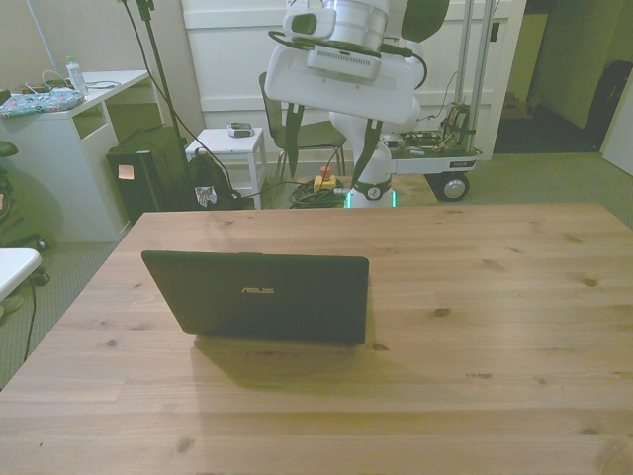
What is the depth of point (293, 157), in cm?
53.0
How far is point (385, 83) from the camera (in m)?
0.49
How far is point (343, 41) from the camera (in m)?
0.46
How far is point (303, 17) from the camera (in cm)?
46.5
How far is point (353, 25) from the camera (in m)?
0.45
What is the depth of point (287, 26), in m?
0.47
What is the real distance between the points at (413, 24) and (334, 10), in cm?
14.3
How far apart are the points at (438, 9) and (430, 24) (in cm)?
1.9
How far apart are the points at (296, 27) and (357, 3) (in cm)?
7.7
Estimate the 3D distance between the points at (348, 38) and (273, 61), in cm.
9.9
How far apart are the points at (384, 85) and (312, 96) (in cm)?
9.3
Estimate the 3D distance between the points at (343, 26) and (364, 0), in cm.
3.7
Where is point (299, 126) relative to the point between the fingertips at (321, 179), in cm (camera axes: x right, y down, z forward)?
-3.1, -6.7, -2.7
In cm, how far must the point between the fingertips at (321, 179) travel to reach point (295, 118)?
9.0
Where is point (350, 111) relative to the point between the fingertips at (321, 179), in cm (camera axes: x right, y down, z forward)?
3.7, -8.2, -4.3
